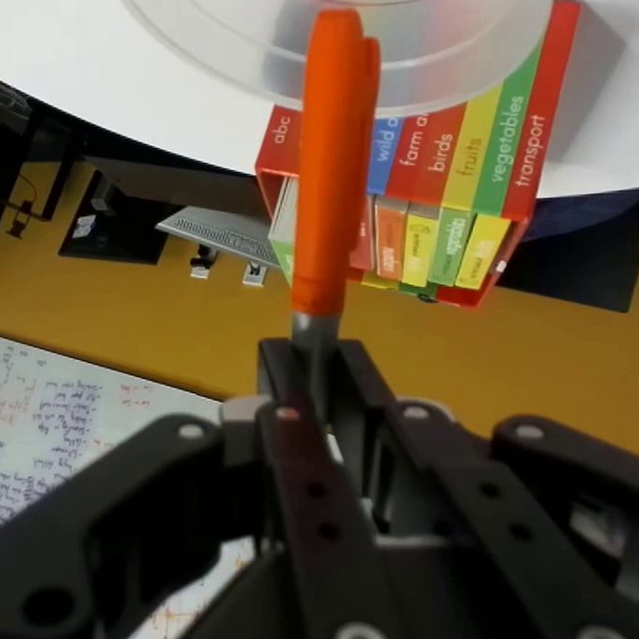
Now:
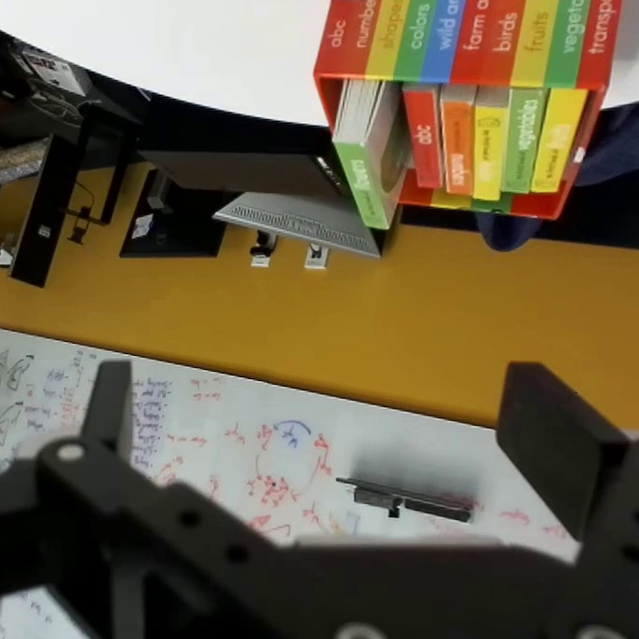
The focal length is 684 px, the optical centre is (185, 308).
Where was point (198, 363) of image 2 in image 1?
[130, 369]
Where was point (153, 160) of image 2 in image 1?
[98, 165]
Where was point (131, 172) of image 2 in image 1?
[77, 170]
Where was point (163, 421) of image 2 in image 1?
[90, 425]
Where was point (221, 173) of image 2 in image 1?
[165, 186]
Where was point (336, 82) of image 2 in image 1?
[277, 178]
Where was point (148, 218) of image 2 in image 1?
[90, 219]
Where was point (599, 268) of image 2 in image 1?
[518, 310]
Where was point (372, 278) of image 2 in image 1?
hidden
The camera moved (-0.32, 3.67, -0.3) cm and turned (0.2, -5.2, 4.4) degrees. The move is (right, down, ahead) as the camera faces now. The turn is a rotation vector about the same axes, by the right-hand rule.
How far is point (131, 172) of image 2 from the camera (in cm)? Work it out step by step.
In image 1: (77, 170)
Lens distortion: small
With the camera's turn undone = (77, 170) rotated by (-0.2, 5.2, -4.4) degrees = (130, 180)
Disparity in y = 180 − 172 = 8 px, too small to triangulate
Depth ≈ 288.0 cm
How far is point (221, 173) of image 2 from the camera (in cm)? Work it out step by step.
In image 1: (165, 186)
Lens distortion: small
With the camera's turn undone = (165, 186) rotated by (-0.2, 5.2, -4.4) degrees = (218, 188)
Disparity in y = 188 − 173 = 15 px
Pixels from centre = 188 − 308 = -120 px
Depth = (focal length × move down − pixels from centre × move ahead) ÷ disparity = (684 × 3.67 − (-120) × (-0.3)) ÷ 15 = (2510.28 − 36) ÷ 15 = 2474.28 ÷ 15 = 165.0 cm
